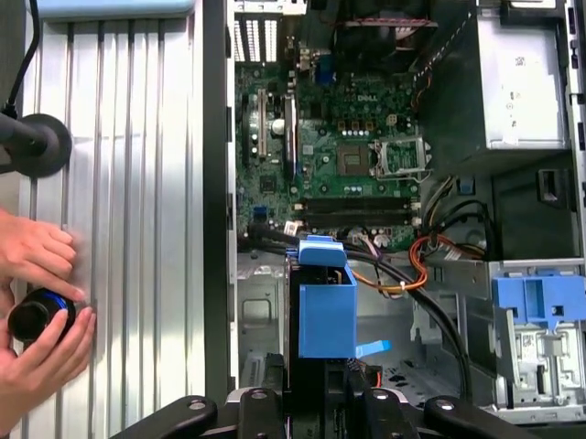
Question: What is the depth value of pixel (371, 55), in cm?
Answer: around 39.2 centimeters

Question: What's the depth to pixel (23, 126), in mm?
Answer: around 419 millimeters

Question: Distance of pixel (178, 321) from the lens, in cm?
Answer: around 46.0 centimeters

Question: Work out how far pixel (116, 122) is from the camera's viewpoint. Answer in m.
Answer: around 0.475 meters

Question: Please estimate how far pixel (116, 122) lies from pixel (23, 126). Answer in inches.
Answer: around 4.0 inches

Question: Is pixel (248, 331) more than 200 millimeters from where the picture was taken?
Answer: yep

